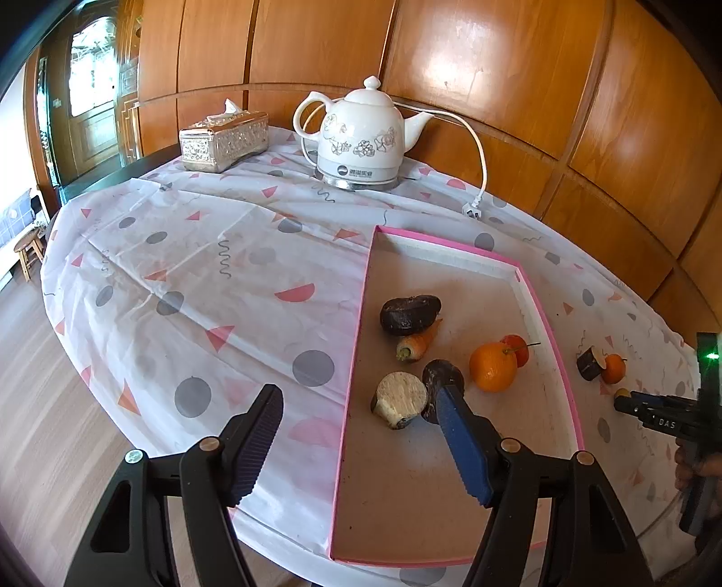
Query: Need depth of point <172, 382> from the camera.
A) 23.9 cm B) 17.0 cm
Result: B)
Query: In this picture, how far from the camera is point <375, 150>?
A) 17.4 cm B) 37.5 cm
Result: B)
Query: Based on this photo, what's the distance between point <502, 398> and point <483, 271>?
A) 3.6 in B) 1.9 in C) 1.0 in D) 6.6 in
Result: D)
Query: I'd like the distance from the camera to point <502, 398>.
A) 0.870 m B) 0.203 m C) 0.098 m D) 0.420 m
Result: B)
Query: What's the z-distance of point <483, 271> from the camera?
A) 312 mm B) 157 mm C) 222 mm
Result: A)
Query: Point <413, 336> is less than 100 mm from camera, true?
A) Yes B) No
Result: B)
